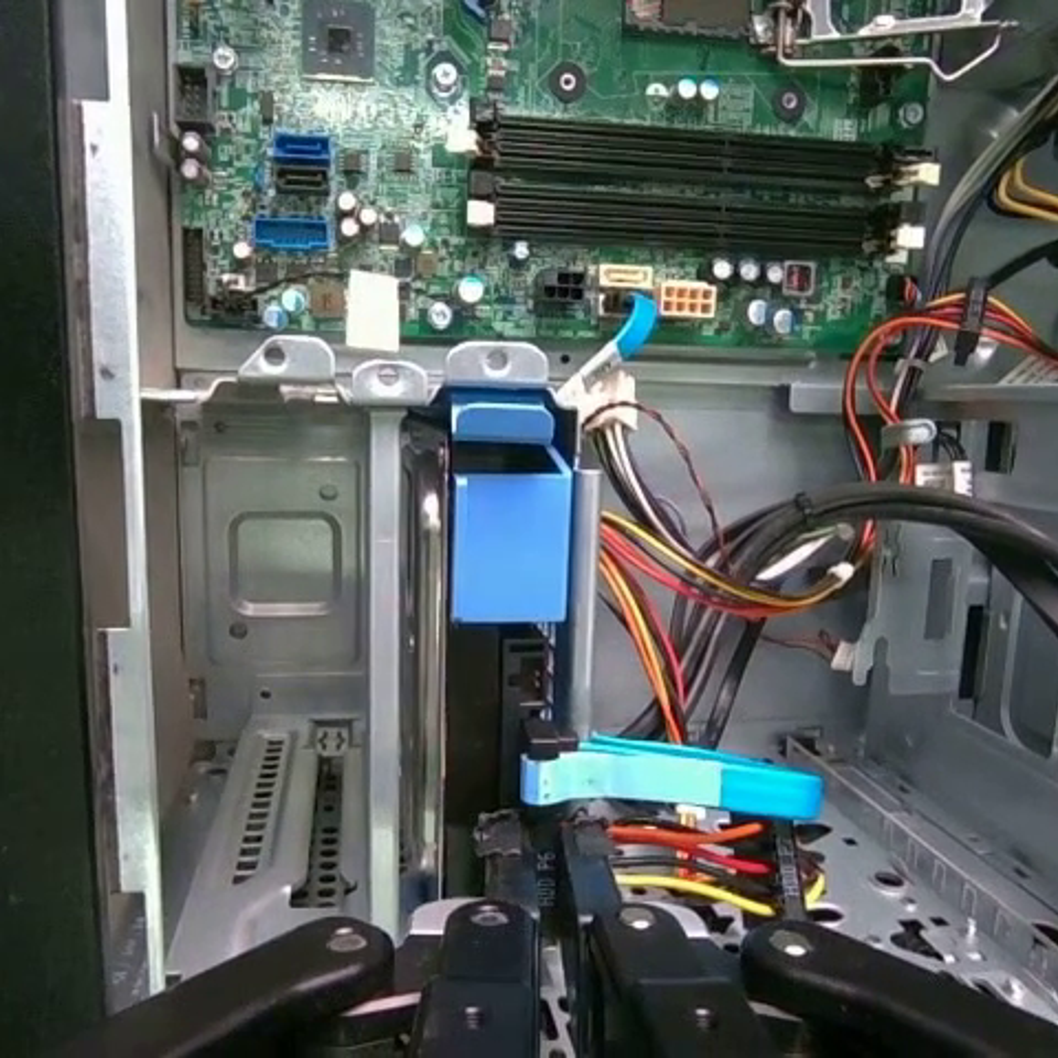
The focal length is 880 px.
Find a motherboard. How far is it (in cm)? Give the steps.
Position in the image: (536, 164)
Opposite edges: (179, 164), (929, 180)
Span in pixels = √((929 − 179)² + (180 − 164)²) = 750 px
Real span ≈ 23.5 cm
Depth = focal length × real span / span in pixels = 880 × 23.5 / 750 = 27.6 cm
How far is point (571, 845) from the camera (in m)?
0.144
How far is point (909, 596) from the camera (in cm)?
27.5
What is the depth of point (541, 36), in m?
0.273
